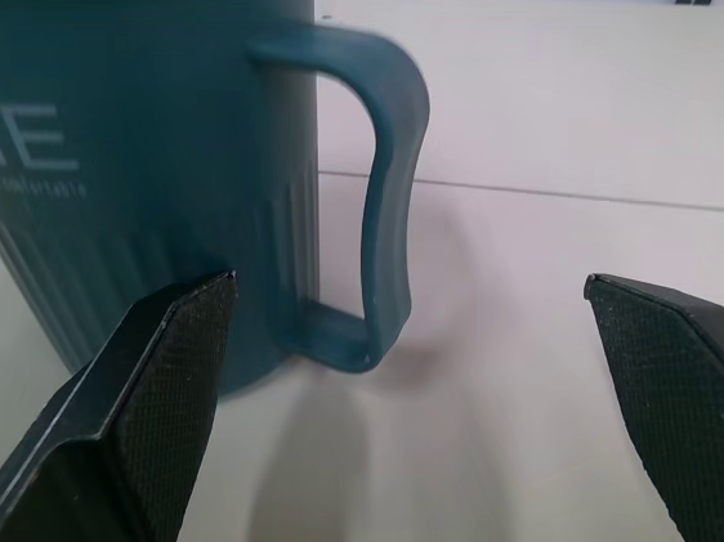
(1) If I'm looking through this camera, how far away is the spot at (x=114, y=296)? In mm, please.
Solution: 100mm
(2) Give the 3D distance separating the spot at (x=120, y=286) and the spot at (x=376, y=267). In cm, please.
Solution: 5.1cm
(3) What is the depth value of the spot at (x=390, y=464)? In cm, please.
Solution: 12.0cm
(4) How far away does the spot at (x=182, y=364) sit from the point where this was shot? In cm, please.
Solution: 7.2cm
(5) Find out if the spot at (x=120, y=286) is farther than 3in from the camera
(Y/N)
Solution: Y
